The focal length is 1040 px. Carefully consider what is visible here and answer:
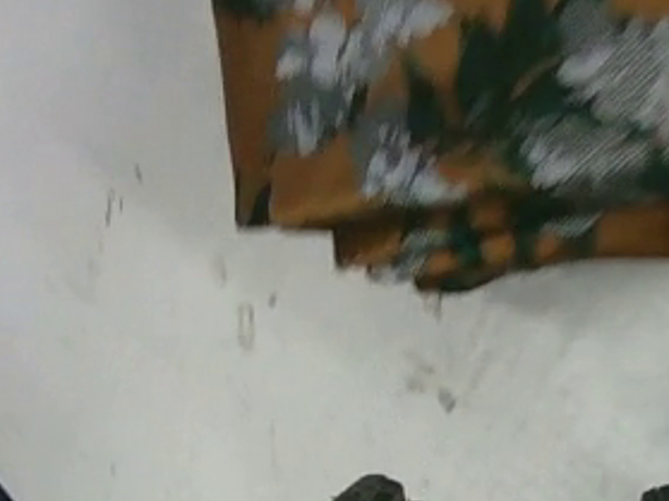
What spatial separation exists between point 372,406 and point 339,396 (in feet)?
0.03

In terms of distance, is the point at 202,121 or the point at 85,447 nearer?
the point at 202,121

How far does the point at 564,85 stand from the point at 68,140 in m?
0.21

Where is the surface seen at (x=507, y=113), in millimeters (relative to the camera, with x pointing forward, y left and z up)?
(135, -22, 18)

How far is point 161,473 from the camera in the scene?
0.943 feet

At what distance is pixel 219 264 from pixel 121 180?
0.05 metres

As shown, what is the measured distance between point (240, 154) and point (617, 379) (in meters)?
0.08

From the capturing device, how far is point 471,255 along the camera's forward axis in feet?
0.49

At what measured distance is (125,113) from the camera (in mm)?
293

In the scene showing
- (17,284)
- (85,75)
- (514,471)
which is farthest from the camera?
(17,284)

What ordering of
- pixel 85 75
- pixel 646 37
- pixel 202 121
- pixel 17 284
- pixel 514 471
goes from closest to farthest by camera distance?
pixel 646 37
pixel 514 471
pixel 202 121
pixel 85 75
pixel 17 284

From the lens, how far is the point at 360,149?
147 mm

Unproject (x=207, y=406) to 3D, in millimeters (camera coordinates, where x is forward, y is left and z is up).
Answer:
(272, 31, -40)

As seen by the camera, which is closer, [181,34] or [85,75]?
[181,34]

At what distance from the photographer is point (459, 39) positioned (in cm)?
13.9

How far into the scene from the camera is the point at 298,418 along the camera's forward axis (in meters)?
0.25

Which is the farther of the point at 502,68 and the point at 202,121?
the point at 202,121

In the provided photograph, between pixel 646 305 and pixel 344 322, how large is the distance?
0.252 feet

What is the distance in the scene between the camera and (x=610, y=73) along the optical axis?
5.08 inches

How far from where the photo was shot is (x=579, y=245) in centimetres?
14.6

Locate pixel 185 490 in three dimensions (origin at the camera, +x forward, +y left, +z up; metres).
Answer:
(0.279, 0.038, -0.063)

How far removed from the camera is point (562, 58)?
0.432ft

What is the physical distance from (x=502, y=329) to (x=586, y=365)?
2.0cm
